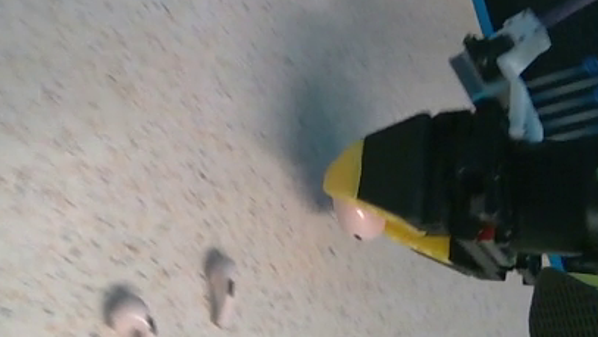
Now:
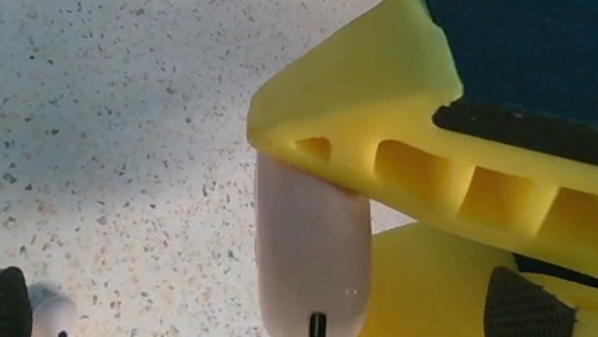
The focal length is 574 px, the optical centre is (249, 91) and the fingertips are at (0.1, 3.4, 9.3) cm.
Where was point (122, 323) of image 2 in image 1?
[258, 282]
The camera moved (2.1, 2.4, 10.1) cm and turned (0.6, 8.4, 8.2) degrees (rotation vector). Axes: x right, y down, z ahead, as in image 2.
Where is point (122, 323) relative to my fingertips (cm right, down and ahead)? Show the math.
Match in image 1: (258, 282)
Lens distortion: small
With the camera's turn undone = (258, 282) rotated by (-0.6, -8.4, -8.2) degrees = (202, 292)
Parallax in x = 202 - 122 = 80 px
Pixels from centre = 202 - 249 = -47 px
Depth = (focal length · move right - pixels from centre · move ahead) / parallax = (574 · 2.1 - (-47) · 10.1) / 80 = (1205.4 - (-474.7)) / 80 = 1680.1 / 80 = 21.0 cm
Right of the camera = (x - centre x) · depth / focal length = (122 - 249) · 21.0 / 574 = -4.6 cm
Down from the camera = (y - centre y) · depth / focal length = (323 - 91) · 21.0 / 574 = 8.5 cm
Offset = (right, down, depth) - fingertips = (-4.6, 8.5, 21.0) - (0.1, 3.4, 9.3) = (-4.7, 5.1, 11.7) cm
Between the fingers? no
